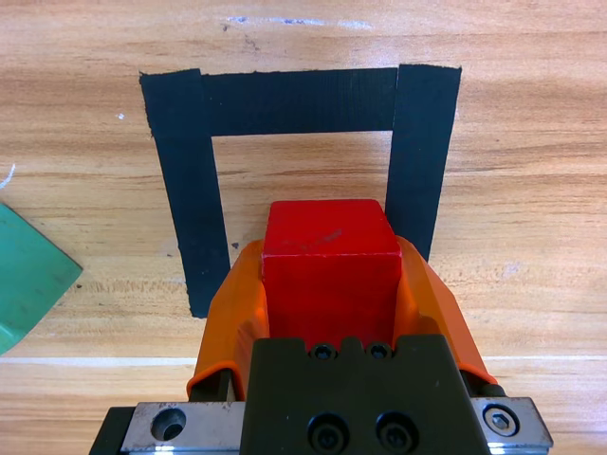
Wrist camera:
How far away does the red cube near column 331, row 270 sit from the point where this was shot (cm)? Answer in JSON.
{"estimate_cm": 10.7}

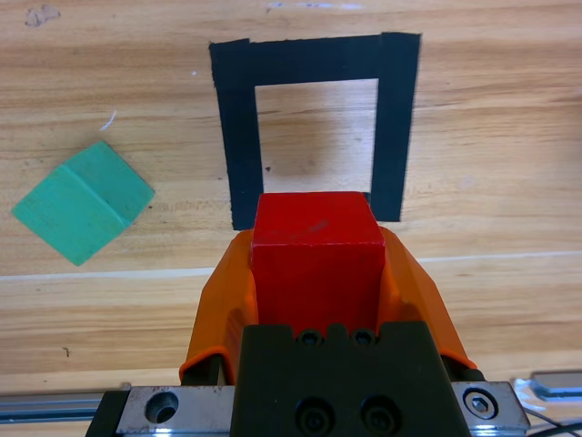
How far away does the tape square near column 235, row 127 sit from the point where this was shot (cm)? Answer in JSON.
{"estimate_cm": 19.1}

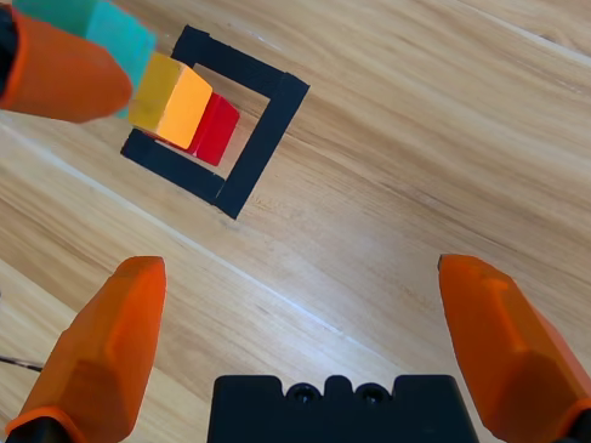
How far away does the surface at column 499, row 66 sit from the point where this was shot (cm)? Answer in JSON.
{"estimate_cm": 29.8}

